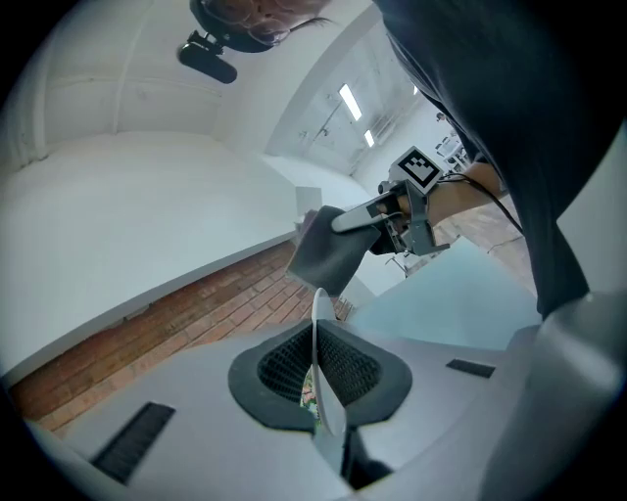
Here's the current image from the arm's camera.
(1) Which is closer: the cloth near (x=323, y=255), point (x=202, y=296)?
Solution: The cloth near (x=323, y=255), it seems.
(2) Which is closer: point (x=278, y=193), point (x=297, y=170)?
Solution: Point (x=278, y=193), it seems.
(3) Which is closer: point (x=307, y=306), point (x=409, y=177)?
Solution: Point (x=409, y=177), it seems.
